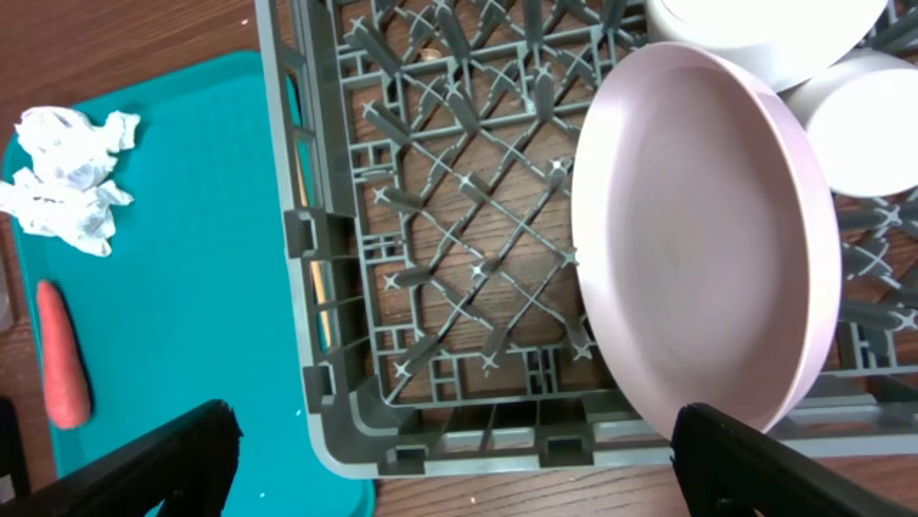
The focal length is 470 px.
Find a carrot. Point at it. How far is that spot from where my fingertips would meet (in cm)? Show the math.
Where the fingertips would meet: at (454, 427), depth ~ 9.5 cm
Carrot: at (68, 410), depth ~ 40.9 cm
Ahead = object depth - fingertip depth = 40.9 - 9.5 = 31.4 cm
Right of the fingertips ~ -34.4 cm
Down from the fingertips ~ 10.1 cm
Straight-line distance = sqrt(ahead**2 + right**2 + down**2) = sqrt(31.4**2 + (-34.4)**2 + 10.1**2) = 47.7 cm
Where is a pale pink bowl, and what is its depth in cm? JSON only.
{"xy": [703, 214], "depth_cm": 21.5}
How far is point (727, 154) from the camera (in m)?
0.196
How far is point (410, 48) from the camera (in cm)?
35.0
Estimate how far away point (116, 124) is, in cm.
39.9
